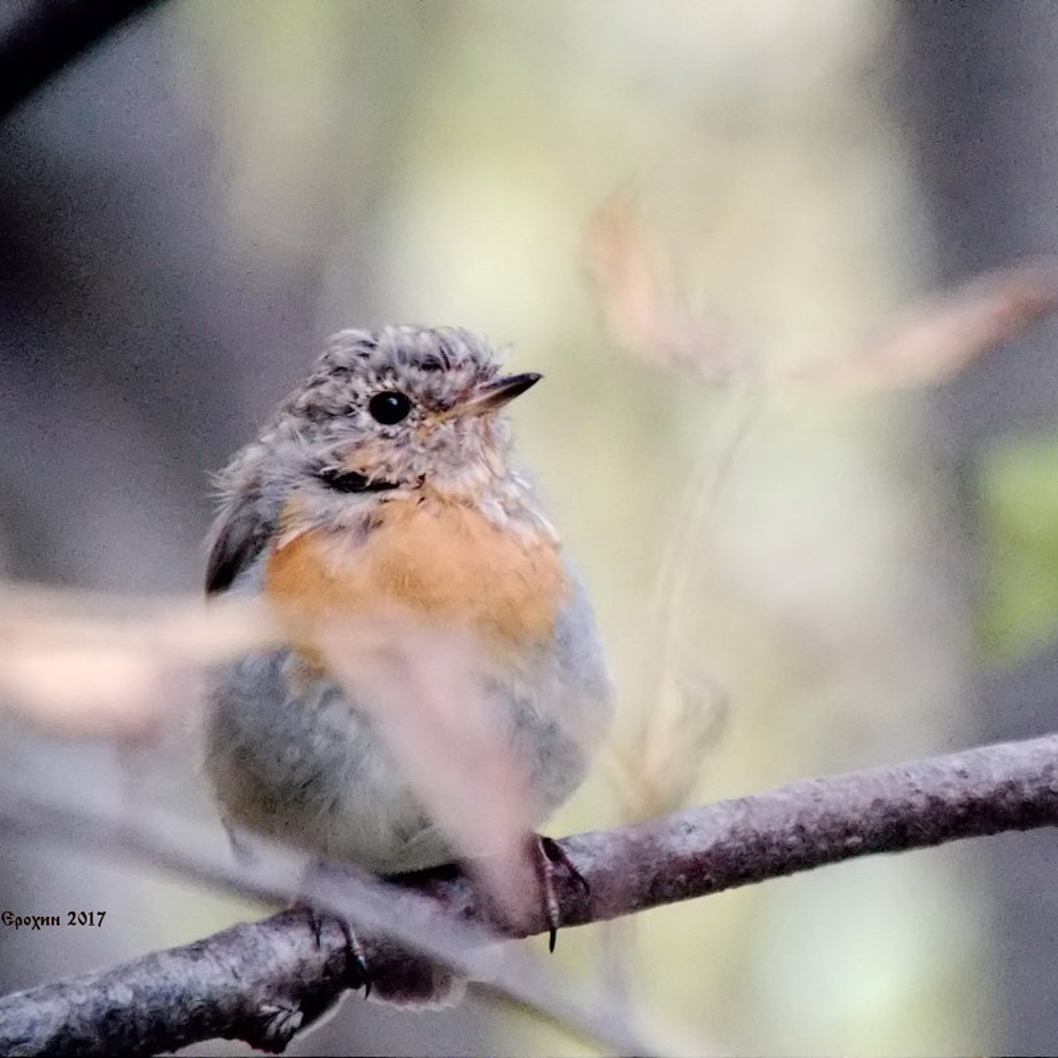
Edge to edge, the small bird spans 5.0 centimetres.
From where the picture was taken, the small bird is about 27.4 centimetres away.
